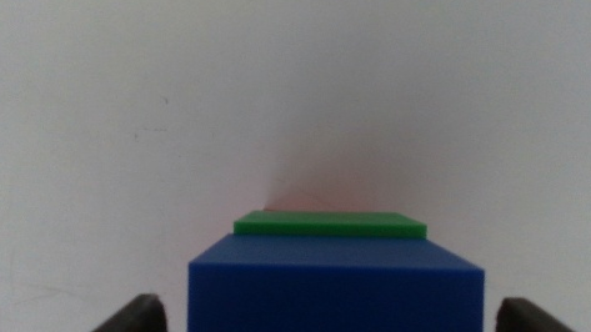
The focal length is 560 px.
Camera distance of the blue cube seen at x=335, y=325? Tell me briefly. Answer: The camera sees the blue cube seen at x=335, y=325 at a depth of 117 millimetres.
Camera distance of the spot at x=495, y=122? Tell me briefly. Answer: The spot at x=495, y=122 sits 237 millimetres from the camera.
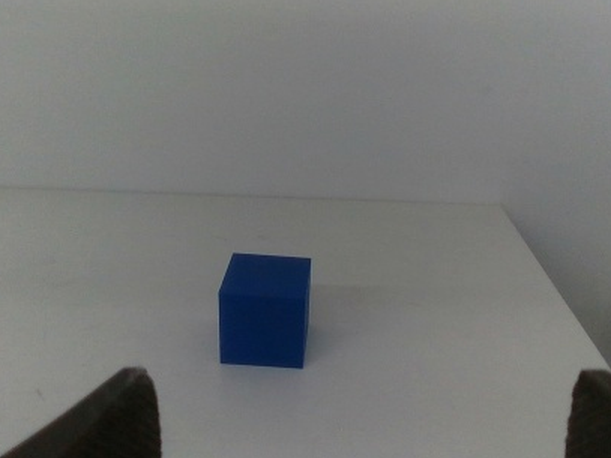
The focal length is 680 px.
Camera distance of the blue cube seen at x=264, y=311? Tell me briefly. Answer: The camera sees the blue cube seen at x=264, y=311 at a depth of 397 millimetres.
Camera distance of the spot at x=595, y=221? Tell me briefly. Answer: The spot at x=595, y=221 sits 686 millimetres from the camera.
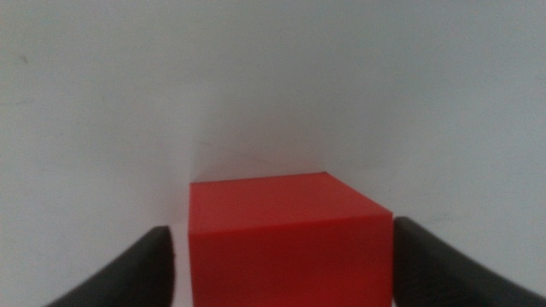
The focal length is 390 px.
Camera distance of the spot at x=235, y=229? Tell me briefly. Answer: The camera sees the spot at x=235, y=229 at a depth of 95 millimetres.
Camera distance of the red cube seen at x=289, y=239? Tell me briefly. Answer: The red cube seen at x=289, y=239 sits 98 millimetres from the camera.
